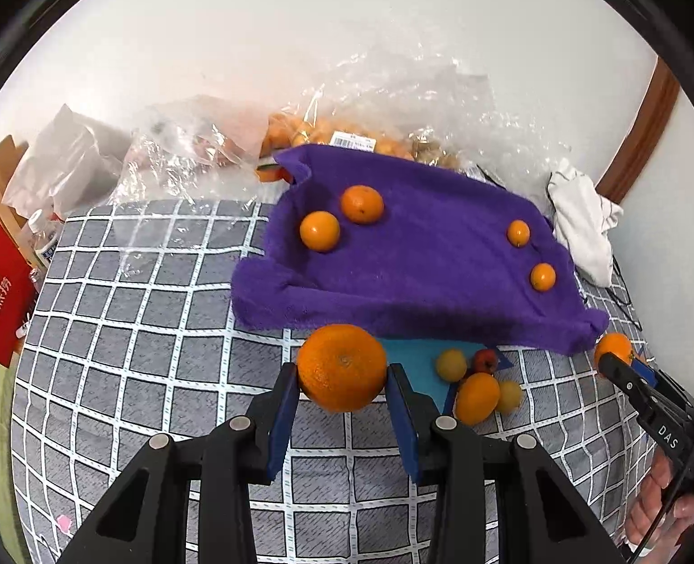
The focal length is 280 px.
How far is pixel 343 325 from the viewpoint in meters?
0.121

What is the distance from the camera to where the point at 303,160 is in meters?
0.273

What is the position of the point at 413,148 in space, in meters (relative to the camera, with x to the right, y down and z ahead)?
(0.095, -0.191, 0.356)

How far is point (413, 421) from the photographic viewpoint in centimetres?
7.3

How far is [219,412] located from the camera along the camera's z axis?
149 mm

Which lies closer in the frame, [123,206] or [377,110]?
[123,206]

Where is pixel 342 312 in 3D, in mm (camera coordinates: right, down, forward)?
(-3, 20, 179)

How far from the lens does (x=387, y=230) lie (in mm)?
269

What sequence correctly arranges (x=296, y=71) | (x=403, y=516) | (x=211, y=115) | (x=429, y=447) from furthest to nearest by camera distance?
1. (x=296, y=71)
2. (x=211, y=115)
3. (x=403, y=516)
4. (x=429, y=447)

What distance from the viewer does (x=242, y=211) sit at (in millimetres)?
251

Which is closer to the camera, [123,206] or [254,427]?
[254,427]

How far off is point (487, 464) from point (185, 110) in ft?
1.266

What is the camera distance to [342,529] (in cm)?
11.8

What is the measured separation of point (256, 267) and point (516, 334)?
0.215 meters

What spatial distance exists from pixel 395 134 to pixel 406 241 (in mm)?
194

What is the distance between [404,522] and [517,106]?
0.586 m

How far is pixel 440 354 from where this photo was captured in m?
0.192

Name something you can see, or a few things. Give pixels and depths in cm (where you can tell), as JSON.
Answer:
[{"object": "red box", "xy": [3, 298]}, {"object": "purple towel", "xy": [418, 275], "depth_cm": 24.3}]
